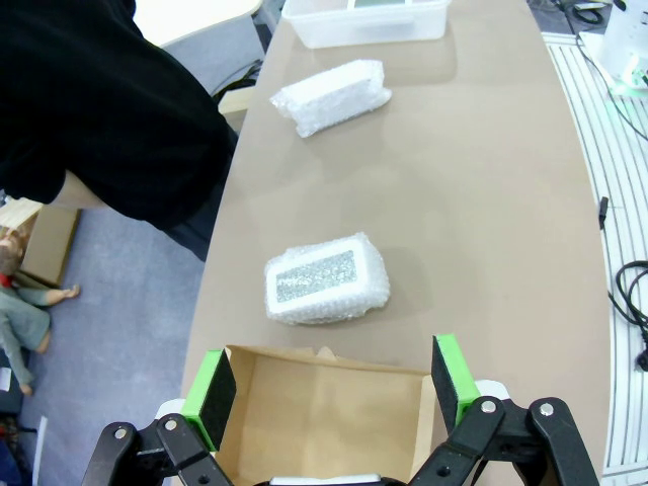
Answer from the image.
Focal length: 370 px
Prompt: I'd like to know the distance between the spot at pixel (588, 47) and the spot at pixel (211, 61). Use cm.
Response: 235.2

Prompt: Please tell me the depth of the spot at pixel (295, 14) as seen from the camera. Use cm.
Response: 63.9

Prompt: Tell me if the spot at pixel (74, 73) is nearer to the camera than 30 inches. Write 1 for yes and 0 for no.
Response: 1

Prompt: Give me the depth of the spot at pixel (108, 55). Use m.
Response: 0.469

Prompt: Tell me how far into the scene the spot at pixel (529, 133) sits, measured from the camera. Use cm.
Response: 50.2

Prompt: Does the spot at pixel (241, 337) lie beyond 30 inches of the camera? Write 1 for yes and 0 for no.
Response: 0

